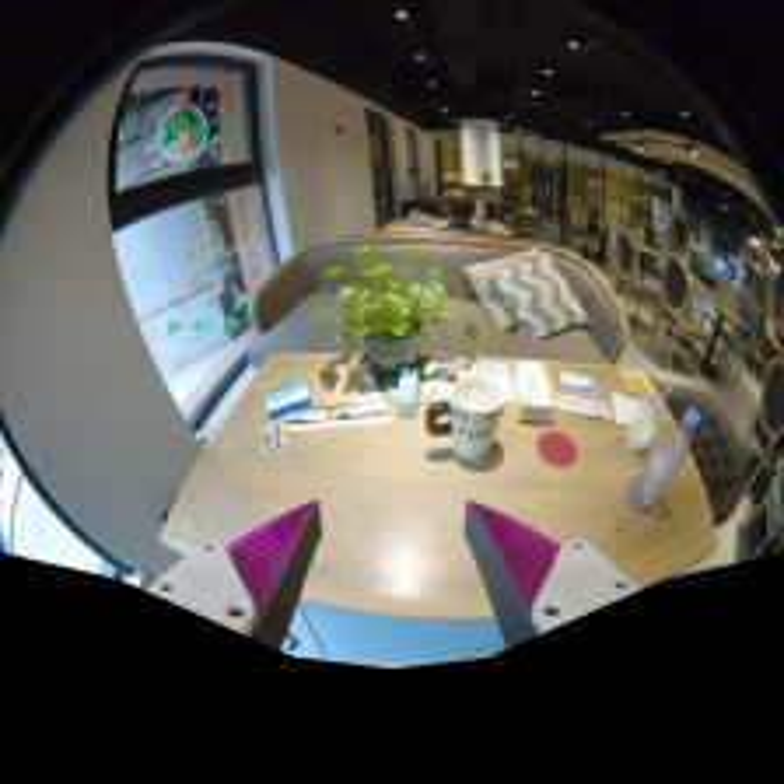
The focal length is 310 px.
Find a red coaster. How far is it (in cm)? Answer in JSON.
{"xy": [558, 449], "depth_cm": 53.7}
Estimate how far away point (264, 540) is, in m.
0.102
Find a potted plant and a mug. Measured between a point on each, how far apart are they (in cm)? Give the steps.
Potted plant: pixel (386, 306), depth ≈ 63.1 cm
Mug: pixel (474, 432), depth ≈ 48.7 cm
Gap in the image plane ≈ 28.7 cm
Depth gap = 63.1 - 48.7 = 14.4 cm
Distance = √(gap in the image plane² + depth gap²) = √(28.7² + 14.4²) = 32.1 cm
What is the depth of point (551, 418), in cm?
58.0
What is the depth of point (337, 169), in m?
2.137
